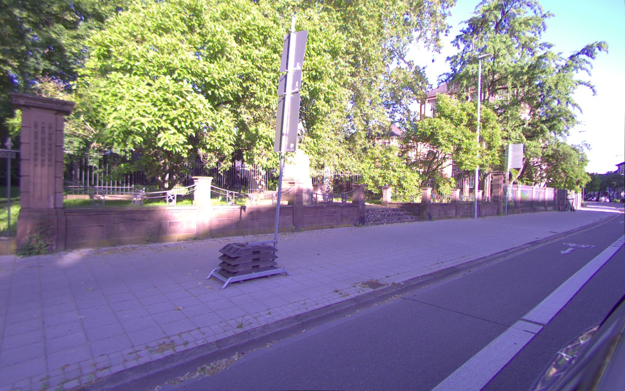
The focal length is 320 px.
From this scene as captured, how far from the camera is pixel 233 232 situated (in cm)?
850

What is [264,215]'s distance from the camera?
9.10m

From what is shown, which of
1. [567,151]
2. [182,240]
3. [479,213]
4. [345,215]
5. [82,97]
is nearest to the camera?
[82,97]

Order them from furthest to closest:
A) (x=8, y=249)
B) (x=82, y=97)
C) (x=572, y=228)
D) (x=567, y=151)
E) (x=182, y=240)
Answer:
(x=567, y=151), (x=572, y=228), (x=182, y=240), (x=82, y=97), (x=8, y=249)

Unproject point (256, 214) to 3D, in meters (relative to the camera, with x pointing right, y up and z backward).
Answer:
(-1.43, -0.62, -8.94)

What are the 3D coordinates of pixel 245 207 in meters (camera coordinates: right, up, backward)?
(-1.68, -0.41, -8.68)

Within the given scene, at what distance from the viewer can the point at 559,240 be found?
35.2 ft

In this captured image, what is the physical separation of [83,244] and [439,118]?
17457 millimetres

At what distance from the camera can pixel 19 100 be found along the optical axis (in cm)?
554

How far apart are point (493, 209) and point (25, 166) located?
22.0 metres

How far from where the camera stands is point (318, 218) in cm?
1047

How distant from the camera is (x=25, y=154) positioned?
5.70m

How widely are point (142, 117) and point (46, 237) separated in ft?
9.01

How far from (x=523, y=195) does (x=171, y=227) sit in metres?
25.2

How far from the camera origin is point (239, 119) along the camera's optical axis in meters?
11.2

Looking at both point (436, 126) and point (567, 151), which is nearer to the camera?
point (436, 126)

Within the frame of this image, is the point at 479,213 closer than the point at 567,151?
Yes

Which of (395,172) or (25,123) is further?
(395,172)

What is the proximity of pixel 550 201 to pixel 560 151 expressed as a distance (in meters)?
5.67

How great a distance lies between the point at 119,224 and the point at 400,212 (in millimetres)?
11339

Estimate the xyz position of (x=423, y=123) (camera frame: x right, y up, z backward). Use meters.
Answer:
(6.61, 3.80, -18.61)

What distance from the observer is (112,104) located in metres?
6.07

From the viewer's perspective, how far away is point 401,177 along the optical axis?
18762 millimetres
